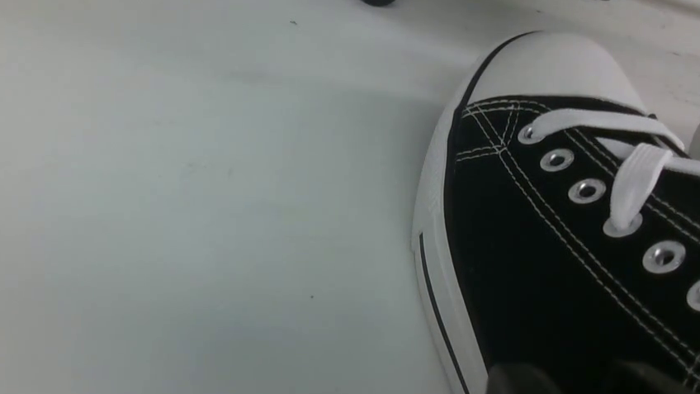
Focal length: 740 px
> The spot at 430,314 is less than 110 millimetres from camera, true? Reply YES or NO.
NO
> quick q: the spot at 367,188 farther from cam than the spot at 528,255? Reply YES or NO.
YES
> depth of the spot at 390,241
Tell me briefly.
Roughly 283 millimetres from the viewpoint.
